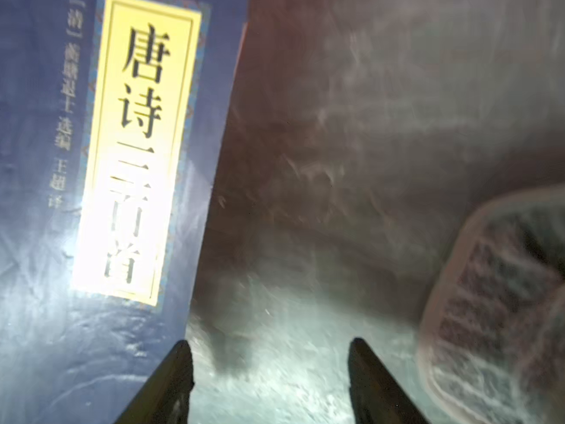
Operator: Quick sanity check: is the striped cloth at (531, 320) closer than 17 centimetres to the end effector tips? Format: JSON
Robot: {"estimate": true}
